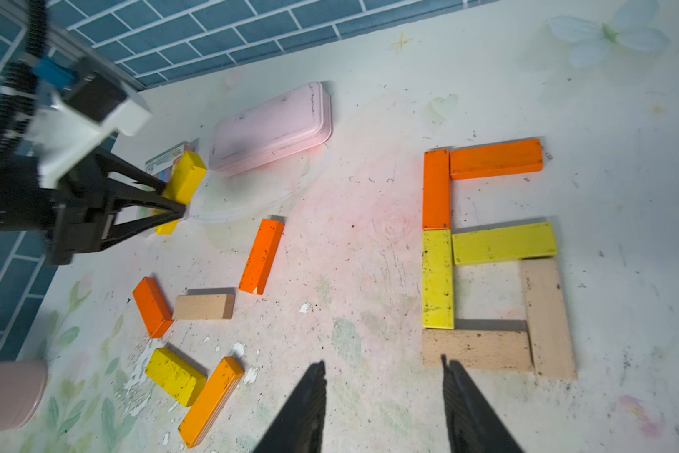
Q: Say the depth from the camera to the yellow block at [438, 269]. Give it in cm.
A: Somewhere near 27.9 centimetres.
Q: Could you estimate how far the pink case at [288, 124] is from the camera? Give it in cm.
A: I'd say 39.9 centimetres.
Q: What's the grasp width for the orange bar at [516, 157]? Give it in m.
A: 0.031 metres wide.
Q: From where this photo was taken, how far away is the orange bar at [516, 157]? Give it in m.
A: Looks like 0.291 metres.
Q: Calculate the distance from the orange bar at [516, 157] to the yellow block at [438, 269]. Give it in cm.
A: Around 13.4 centimetres.
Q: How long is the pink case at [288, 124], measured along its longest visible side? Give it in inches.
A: close to 8.1 inches
